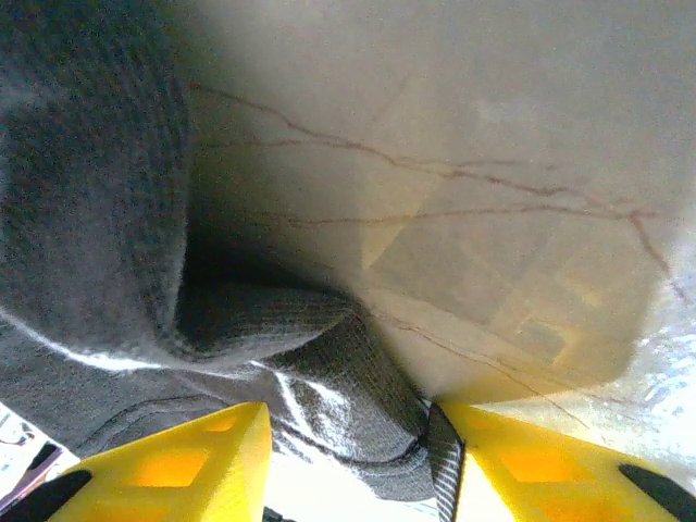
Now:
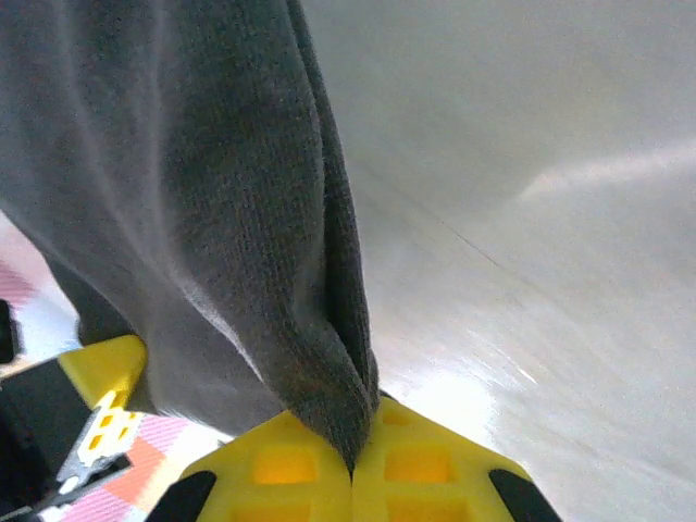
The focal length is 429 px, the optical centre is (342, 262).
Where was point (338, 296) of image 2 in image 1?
moved
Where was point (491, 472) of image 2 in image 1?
on the gripper
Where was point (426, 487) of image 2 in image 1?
on the gripper
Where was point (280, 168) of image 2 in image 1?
moved
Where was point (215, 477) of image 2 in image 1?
on the gripper
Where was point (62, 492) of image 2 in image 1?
out of view
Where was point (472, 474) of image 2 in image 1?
on the gripper
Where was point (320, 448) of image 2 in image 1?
on the gripper
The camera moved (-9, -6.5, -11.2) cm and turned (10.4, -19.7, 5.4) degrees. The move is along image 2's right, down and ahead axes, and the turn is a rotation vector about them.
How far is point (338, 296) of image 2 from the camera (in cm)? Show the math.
Match in image 1: it moved, so can't triangulate
Estimated depth ≈ 8.2 cm
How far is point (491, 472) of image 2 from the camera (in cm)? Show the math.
Match in image 1: it moves with the camera, so can't triangulate
Estimated depth ≈ 6.1 cm
